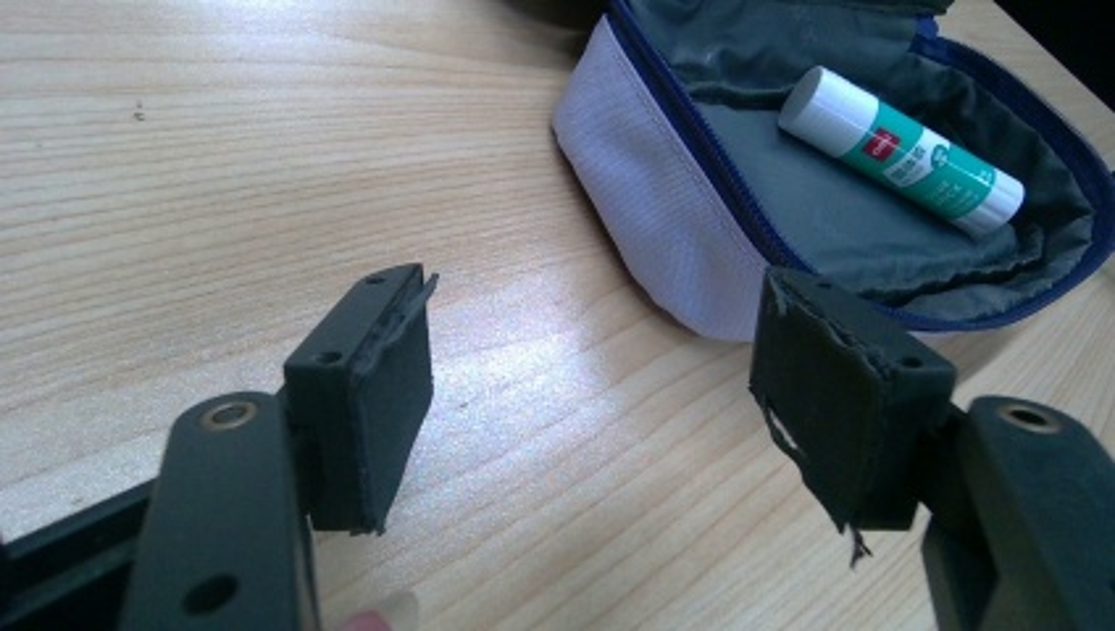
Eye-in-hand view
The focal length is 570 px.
Input: How do the glue stick and the case compare, which is closer to the camera?
Output: case
Input: Need the glue stick's length. Report lengths in m. Just the number.
Output: 0.101
